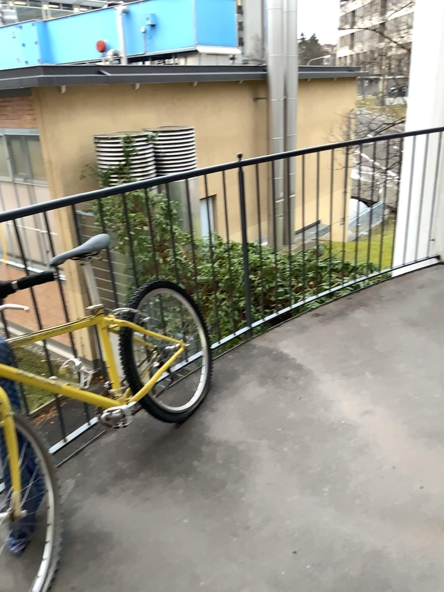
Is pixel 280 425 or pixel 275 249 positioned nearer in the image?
pixel 280 425

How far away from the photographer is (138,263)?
2.24 metres

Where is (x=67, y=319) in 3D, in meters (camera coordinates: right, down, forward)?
(-0.60, 0.11, 1.90)

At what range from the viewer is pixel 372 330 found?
9.50 ft

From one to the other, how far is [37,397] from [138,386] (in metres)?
0.49

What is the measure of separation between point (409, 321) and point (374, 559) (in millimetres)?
1735

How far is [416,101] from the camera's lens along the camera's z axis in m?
4.10

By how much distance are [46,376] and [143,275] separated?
75 centimetres

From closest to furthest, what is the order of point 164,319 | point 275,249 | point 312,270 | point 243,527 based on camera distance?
point 243,527 < point 164,319 < point 275,249 < point 312,270

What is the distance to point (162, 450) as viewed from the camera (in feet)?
6.58

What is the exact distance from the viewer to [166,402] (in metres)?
2.28

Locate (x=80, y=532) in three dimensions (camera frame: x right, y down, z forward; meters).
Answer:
(-0.47, 0.81, 1.64)

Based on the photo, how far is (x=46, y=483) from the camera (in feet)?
5.15

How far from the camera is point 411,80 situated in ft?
13.3

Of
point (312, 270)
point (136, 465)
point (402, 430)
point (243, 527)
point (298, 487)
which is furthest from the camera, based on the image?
point (312, 270)

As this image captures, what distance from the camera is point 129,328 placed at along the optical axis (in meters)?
2.04

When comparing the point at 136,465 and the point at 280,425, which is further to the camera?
the point at 280,425

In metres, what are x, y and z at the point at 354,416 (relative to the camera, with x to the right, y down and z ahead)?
(0.59, 0.56, 2.16)

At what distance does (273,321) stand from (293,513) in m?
1.45

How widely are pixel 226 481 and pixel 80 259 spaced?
1.03 m

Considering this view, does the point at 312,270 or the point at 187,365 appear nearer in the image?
the point at 187,365

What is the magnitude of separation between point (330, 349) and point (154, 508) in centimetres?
137

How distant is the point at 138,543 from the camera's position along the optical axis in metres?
1.60
